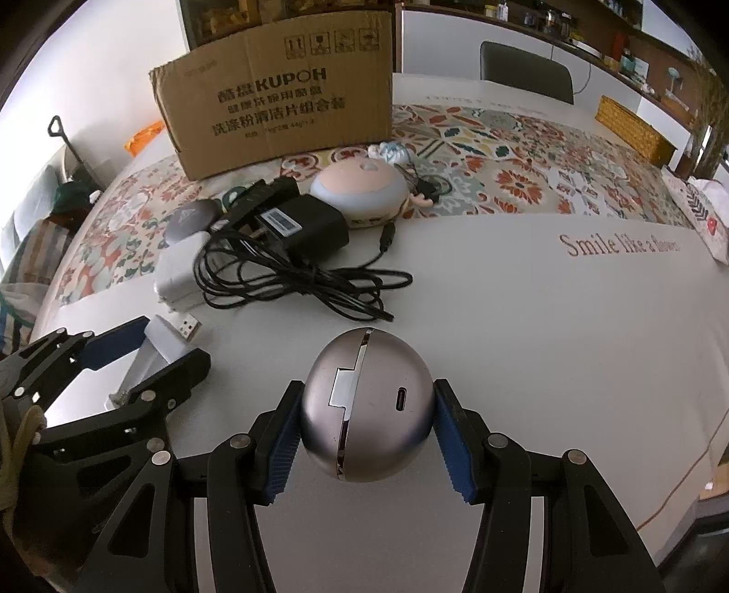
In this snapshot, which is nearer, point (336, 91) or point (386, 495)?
point (386, 495)

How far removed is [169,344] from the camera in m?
0.132

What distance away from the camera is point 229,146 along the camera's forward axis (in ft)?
0.781

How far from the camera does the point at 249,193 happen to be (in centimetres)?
19.6

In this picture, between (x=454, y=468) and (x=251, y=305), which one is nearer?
(x=454, y=468)

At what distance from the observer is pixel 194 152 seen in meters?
0.230

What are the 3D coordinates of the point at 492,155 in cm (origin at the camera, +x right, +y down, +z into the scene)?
(14.2, -16.1, 26.6)

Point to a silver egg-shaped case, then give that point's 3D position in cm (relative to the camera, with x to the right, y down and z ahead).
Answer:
(367,405), at (0.1, 3.6, 9.0)

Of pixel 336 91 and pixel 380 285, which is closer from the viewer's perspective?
pixel 380 285

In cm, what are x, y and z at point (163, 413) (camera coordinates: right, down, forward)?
(-8.7, 4.8, 9.1)

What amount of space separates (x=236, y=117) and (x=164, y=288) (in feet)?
0.596

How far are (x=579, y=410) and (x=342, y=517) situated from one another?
0.140m

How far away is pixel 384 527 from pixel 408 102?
50.8cm

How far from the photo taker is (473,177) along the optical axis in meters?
0.236

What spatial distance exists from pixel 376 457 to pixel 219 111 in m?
0.297

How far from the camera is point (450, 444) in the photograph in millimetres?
83

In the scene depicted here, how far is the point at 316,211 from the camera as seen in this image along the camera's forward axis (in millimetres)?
165

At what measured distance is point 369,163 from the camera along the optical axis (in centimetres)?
18.9
